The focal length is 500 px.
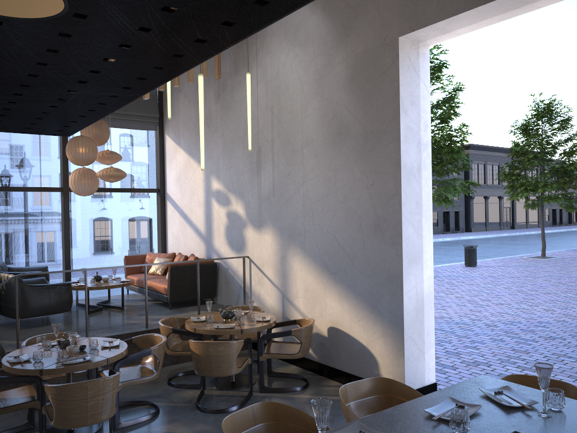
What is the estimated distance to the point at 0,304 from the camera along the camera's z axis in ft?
22.5

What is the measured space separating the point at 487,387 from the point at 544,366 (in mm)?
415

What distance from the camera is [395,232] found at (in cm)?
523

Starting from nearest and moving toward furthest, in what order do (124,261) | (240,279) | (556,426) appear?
1. (556,426)
2. (240,279)
3. (124,261)

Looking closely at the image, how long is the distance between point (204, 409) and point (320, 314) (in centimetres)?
184

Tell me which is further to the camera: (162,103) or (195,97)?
(162,103)

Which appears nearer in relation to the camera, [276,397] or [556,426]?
[556,426]

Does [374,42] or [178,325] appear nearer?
[374,42]

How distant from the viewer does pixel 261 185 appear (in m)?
7.26

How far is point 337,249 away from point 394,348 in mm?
1330

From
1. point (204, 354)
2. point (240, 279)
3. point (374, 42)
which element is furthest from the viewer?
point (240, 279)

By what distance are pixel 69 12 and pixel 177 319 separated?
604 cm

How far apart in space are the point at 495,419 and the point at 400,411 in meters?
0.41

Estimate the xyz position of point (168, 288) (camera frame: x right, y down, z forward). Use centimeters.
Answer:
(-188, 113, 785)

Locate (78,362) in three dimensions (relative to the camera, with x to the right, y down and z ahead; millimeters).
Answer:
(-1836, 1274, 4372)

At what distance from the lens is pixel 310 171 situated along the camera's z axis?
6.34 meters

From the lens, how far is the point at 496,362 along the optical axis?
680 cm

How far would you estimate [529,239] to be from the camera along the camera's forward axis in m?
34.7

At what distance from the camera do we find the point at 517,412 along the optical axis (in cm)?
229

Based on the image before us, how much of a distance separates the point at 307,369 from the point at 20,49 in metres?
6.11

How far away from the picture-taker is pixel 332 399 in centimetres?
543

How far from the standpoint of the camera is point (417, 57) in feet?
17.5

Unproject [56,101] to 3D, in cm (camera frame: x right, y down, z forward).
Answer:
(-53, -26, 115)
